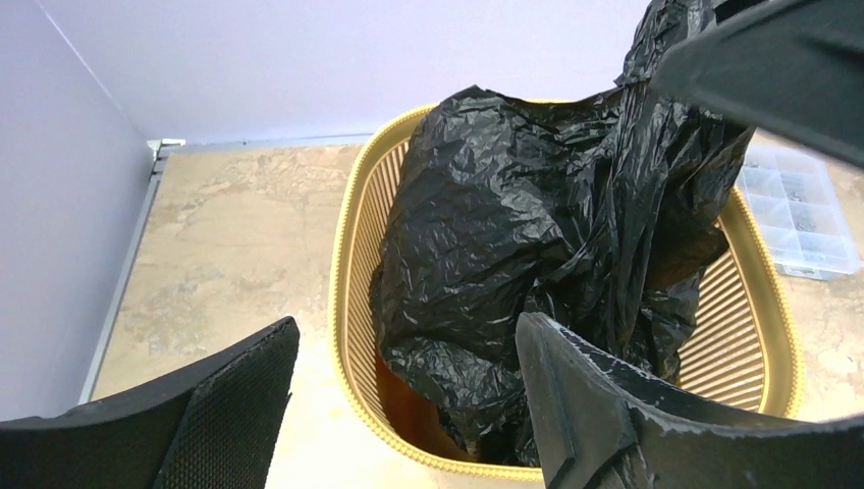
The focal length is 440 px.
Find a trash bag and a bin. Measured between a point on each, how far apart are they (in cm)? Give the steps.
Trash bag: at (559, 201), depth ≈ 21.3 cm
Bin: at (742, 366), depth ≈ 25.2 cm
Gap in the image plane ≈ 14.9 cm
Depth gap = 25.2 − 21.3 = 3.9 cm
Distance = √(gap in the image plane² + depth gap²) = √(14.9² + 3.9²) = 15.4 cm
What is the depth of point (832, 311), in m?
0.55
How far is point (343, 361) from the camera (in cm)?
22.8
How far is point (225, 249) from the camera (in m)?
0.60
